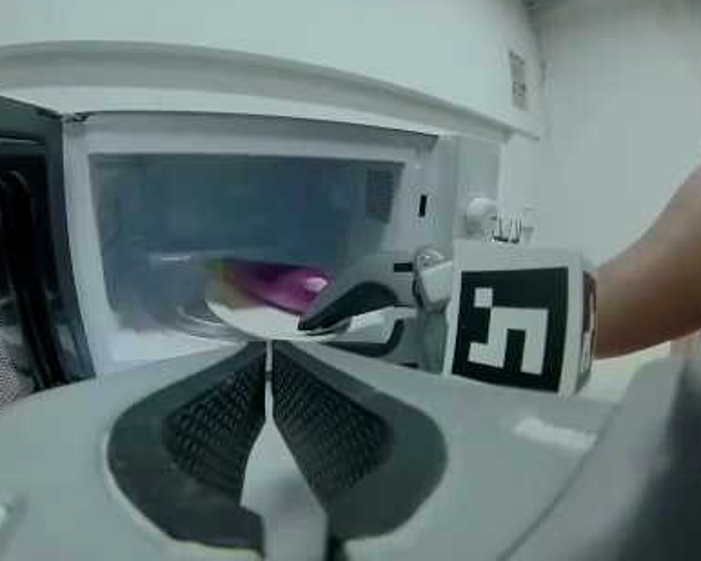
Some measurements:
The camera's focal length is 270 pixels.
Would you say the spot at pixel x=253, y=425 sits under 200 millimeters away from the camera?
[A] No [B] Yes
B
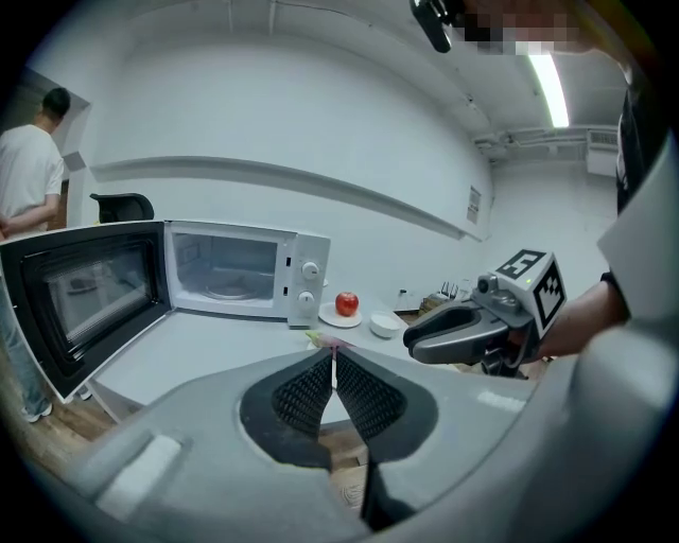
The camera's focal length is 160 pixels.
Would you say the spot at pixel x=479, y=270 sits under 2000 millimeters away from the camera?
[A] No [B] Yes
A
